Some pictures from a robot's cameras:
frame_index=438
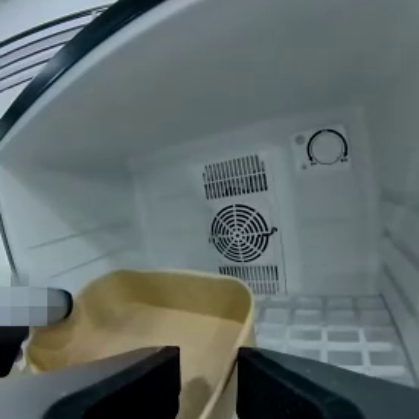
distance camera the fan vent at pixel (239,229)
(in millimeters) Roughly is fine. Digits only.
302
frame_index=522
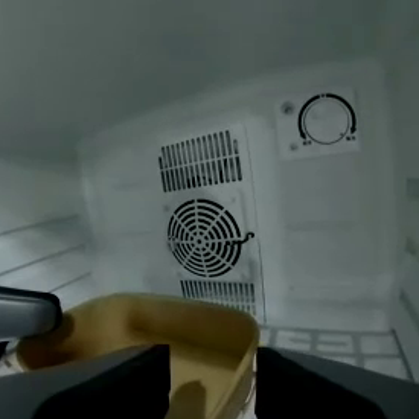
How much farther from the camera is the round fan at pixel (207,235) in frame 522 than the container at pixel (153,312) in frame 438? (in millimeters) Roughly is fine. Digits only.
40
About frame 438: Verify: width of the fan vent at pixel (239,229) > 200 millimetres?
No
